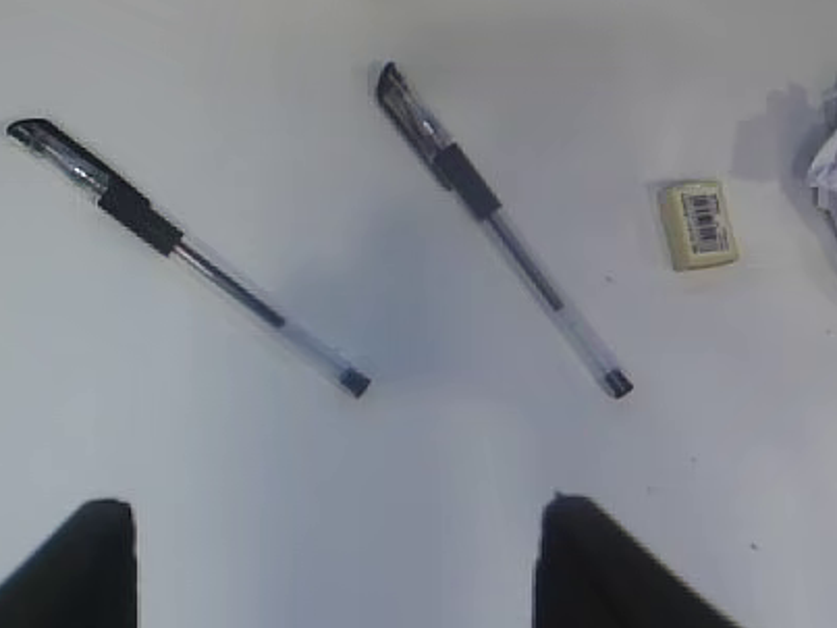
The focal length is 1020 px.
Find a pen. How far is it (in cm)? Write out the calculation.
Position in the image: (439, 150)
Endpoints: (378, 72), (627, 393)
Apparent size = sqrt((627 - 378)**2 + (393 - 72)**2) = 406 px
True size ~ 14.9 cm
Depth = focal length * true size / apparent size = 1020 * 14.9 / 406 = 37.4 cm
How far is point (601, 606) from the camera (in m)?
0.095
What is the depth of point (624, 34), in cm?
41.3
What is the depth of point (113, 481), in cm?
33.6
